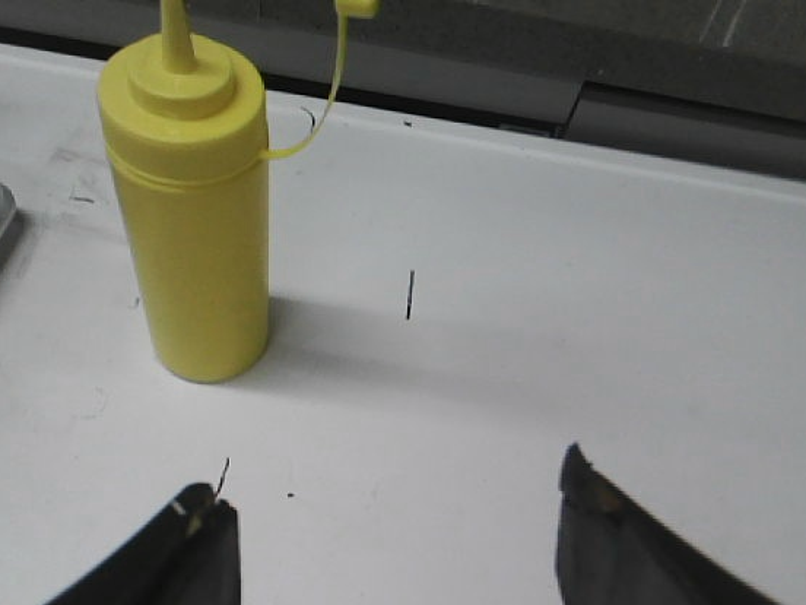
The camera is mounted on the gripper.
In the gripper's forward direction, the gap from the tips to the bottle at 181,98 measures 17 cm.
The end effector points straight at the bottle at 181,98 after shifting 7 cm left and 6 cm up.
